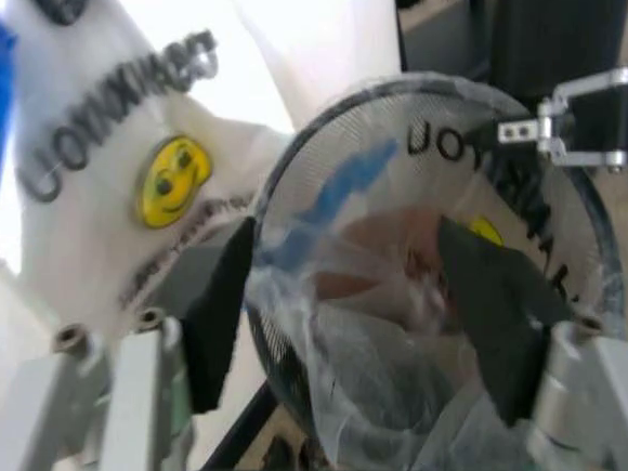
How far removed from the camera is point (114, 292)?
14.68 inches

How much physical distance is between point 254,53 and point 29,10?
0.188 meters

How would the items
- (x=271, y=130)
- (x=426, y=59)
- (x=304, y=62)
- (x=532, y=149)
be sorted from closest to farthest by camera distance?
(x=532, y=149), (x=271, y=130), (x=304, y=62), (x=426, y=59)

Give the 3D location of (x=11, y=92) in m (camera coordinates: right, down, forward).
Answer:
(-0.226, -0.080, 0.263)

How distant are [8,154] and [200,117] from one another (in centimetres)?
15.6

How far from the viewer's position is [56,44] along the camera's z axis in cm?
29.7

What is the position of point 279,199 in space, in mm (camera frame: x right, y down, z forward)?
(-28, -22, 295)

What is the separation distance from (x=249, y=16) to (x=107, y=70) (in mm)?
178

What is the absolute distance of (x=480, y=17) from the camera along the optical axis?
125.0 cm

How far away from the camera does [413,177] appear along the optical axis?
0.312 metres

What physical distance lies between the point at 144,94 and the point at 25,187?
0.431ft

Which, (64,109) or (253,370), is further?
(253,370)

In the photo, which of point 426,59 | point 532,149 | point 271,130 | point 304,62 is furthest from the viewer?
point 426,59

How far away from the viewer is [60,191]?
288 millimetres

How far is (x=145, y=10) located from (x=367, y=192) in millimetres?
239

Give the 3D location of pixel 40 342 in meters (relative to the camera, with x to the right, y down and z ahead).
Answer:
(-0.268, 0.079, 0.343)

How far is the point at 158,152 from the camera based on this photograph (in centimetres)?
38.0

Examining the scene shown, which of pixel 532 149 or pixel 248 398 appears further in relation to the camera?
pixel 248 398

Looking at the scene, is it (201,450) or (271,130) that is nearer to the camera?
(271,130)

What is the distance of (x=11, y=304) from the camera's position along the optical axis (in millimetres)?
320

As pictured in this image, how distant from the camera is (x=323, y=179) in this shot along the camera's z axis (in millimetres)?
312

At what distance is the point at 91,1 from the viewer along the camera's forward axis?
309 mm

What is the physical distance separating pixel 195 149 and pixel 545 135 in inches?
13.11
